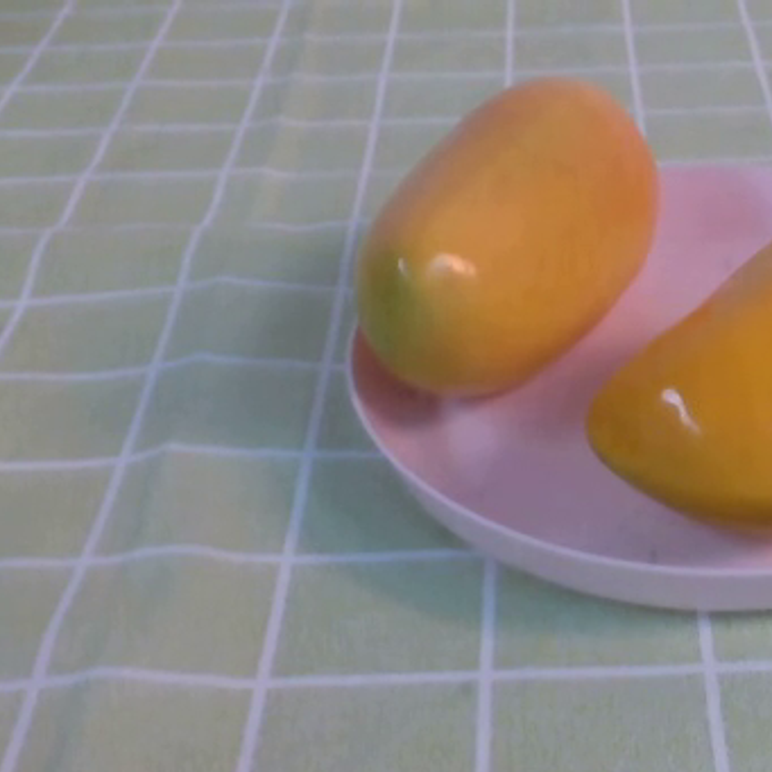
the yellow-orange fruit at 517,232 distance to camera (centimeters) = 31.4
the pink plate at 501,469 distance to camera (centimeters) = 34.2
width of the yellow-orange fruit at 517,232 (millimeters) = 61
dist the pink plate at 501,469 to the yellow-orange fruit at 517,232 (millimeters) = 60
